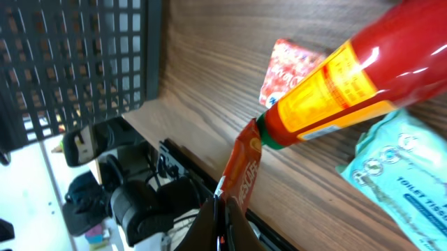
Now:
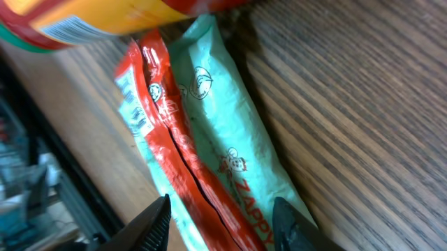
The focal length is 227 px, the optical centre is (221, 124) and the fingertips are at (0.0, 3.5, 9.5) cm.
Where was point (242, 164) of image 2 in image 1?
out of view
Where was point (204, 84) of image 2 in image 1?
[412, 141]
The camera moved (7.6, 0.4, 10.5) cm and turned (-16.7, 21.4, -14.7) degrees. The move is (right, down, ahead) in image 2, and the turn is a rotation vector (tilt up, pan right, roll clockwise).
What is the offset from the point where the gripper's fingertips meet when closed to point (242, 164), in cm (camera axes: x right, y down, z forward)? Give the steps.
In image 1: out of view, so can't triangulate
Depth by eye ≈ 9.5 cm
Right of the camera = (x - centre x) × depth / focal length = (242 - 221) × 9.5 / 227 = 0.9 cm
Down from the camera = (y - centre y) × depth / focal length = (164 - 124) × 9.5 / 227 = 1.7 cm
Offset = (right, down, depth) - fingertips = (0.9, 1.7, 9.5) - (0.0, 3.5, 9.5) = (0.9, -1.8, 0.0) cm
Would closing now pinch that exact spot? maybe
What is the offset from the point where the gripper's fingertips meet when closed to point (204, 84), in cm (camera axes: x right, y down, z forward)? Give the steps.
In image 1: (412, 141)
Lens distortion: small
With the camera's turn undone = (412, 141) rotated by (16.7, -21.4, 14.7) degrees = (297, 107)
Parallax in x = 297 - 204 = 93 px
Pixels from centre = 297 - 221 = 76 px
Depth = (focal length × move right - pixels from centre × move ahead) / parallax = (227 × 7.6 - 76 × 10.5) / 93 = (1725.2 - 798) / 93 = 927.2 / 93 = 10.0 cm
Right of the camera = (x - centre x) × depth / focal length = (204 - 221) × 10.0 / 227 = -0.7 cm
Down from the camera = (y - centre y) × depth / focal length = (84 - 124) × 10.0 / 227 = -1.8 cm
Offset = (right, down, depth) - fingertips = (-0.7, -1.8, 10.0) - (0.0, 3.5, 9.5) = (-0.7, -5.3, 0.5) cm
Would closing now pinch that exact spot? no
